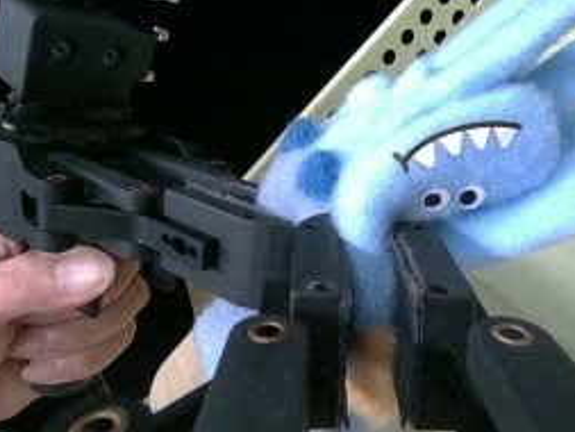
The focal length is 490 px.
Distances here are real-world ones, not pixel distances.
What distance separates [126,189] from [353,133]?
0.208ft

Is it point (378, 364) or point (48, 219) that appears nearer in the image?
point (378, 364)

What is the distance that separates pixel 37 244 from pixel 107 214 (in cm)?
2.3

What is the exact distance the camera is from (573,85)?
0.10 meters

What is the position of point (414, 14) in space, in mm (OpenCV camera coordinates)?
(69, -110, 265)

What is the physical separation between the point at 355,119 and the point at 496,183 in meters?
0.04

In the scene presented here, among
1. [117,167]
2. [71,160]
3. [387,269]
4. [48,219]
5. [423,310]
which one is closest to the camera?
[423,310]

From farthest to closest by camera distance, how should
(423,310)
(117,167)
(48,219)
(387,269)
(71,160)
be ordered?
(117,167) → (71,160) → (48,219) → (387,269) → (423,310)

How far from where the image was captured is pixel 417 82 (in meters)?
0.12

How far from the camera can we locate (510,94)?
0.10 m

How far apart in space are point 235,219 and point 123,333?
118 mm

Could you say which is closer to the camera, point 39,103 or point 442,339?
point 442,339

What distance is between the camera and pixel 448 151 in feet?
0.37

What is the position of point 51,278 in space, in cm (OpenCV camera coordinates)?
(-7.1, 1.9, 15.0)

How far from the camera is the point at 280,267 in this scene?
12.1cm

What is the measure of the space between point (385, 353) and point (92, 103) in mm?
153

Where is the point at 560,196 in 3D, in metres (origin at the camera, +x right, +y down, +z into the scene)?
(0.060, -0.004, 0.106)

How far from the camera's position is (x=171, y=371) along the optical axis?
0.38 meters

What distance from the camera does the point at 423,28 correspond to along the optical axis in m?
0.27

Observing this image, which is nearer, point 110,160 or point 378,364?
point 378,364

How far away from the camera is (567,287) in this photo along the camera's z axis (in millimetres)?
211

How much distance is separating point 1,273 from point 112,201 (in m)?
0.05

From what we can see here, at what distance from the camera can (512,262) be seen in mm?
235
